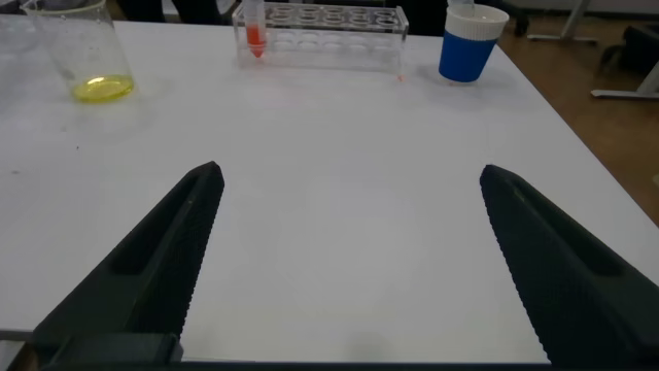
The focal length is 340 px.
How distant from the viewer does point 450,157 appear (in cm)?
36.1

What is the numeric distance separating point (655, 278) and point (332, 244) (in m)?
0.256

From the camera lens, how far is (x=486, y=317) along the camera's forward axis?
0.768 ft

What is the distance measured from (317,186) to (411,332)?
15.4cm

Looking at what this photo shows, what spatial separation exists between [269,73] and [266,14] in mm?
85

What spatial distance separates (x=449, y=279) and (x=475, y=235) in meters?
0.055

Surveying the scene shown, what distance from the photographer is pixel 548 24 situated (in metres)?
2.960

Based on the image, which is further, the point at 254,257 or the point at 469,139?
the point at 469,139

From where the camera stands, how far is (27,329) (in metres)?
0.216

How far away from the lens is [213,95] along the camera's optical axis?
0.439 meters

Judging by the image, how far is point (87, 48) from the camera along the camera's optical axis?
1.231 feet

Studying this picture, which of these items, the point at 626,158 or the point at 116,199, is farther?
the point at 626,158

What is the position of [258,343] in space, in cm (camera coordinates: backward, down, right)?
(-21.7, 10.1, -4.4)

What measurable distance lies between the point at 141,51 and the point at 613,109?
7.827ft

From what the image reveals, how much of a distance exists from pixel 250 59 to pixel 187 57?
0.325 ft

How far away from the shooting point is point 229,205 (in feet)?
0.986

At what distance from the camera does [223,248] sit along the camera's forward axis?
26.7 cm

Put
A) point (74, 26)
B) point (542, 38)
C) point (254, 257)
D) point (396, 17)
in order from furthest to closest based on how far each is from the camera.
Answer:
point (542, 38) > point (396, 17) > point (74, 26) > point (254, 257)

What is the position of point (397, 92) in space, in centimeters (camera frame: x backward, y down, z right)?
(-46.2, -13.4, 9.9)

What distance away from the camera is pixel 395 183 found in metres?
0.328

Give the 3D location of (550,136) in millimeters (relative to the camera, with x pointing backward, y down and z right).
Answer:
(-395, -63, 267)

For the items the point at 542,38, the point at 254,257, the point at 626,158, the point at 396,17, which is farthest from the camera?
the point at 542,38

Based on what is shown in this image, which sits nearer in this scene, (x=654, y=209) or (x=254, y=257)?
(x=254, y=257)
